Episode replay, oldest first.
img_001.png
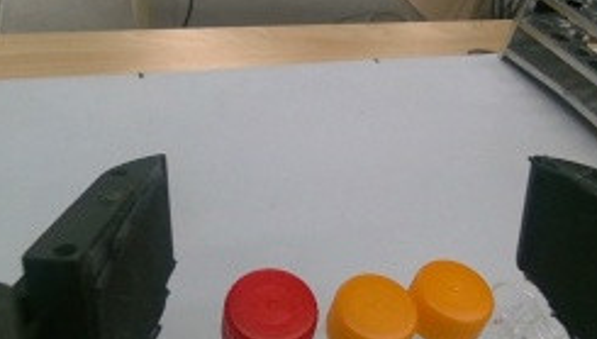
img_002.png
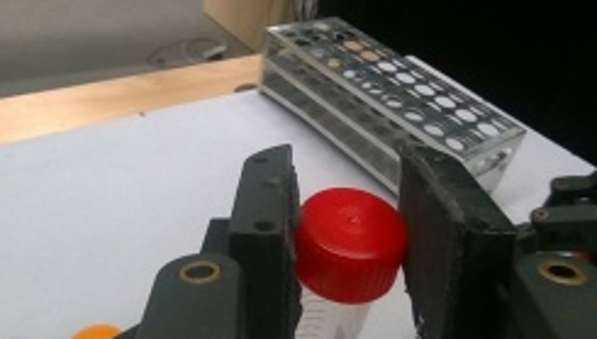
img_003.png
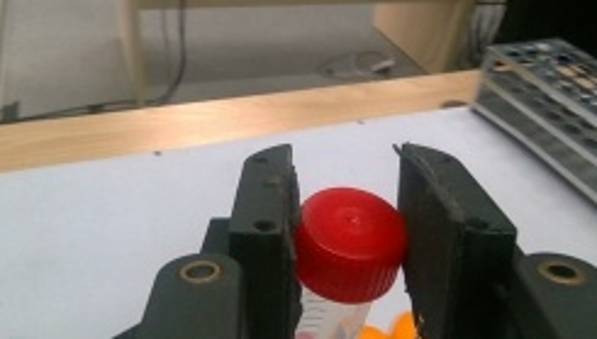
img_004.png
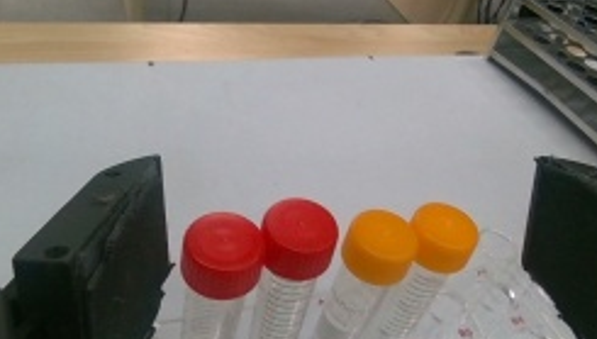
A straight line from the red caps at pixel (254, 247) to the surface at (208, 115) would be 10.3 inches long.
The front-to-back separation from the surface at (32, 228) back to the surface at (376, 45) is 11.2 inches.
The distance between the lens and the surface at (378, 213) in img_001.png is 12.8 inches.
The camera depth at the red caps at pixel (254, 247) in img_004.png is 5.2 inches.
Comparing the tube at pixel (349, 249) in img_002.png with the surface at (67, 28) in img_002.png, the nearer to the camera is the tube at pixel (349, 249) in img_002.png.
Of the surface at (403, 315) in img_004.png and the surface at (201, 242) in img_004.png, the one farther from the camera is the surface at (403, 315) in img_004.png.
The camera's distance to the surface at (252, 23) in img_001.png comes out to 76.9 inches.
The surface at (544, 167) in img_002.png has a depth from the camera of 22.2 inches.
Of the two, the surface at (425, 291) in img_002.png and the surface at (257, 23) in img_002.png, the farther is the surface at (257, 23) in img_002.png.
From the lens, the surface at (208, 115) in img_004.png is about 15.0 inches away.
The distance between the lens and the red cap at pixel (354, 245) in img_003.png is 3.8 inches.
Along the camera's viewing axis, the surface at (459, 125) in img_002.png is 17.5 inches out.
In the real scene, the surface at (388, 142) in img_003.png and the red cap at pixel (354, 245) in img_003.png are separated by 16.5 inches, point to point.
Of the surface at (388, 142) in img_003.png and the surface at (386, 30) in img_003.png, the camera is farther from the surface at (386, 30) in img_003.png.
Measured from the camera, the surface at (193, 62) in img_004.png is 16.9 inches away.
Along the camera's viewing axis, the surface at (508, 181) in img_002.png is 20.7 inches out.
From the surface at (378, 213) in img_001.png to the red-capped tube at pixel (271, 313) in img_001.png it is 8.6 inches.
